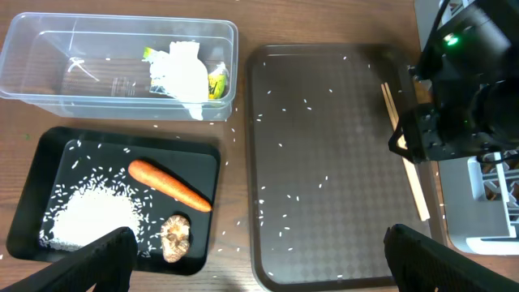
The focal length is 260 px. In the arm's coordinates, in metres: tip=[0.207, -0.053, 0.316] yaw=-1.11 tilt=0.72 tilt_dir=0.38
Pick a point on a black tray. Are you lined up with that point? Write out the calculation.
Black tray: at (319, 130)
Where the gripper would land if lowered straight down: (246, 223)
Gap right in the picture: about 0.121 m
Gap up in the picture: about 0.151 m
Picture right, in the arm's axes = (cos(yaw), sin(yaw)) = (cos(-1.11), sin(-1.11)) = (0.445, -0.896)
Picture up, in the arm's axes = (-sin(yaw), cos(yaw)) = (0.896, 0.445)
Move = gap right * picture right + gap up * picture up = 0.121 * (0.445, -0.896) + 0.151 * (0.896, 0.445) = (0.189, -0.041) m
Target = tip + move = (0.207, -0.053) + (0.189, -0.041) = (0.396, -0.094) m
Distance to move = sqrt(0.189^2 + (-0.041)^2) = 0.193 m
Lined up (within 0.02 m)? 0.193 >= 0.02, so no
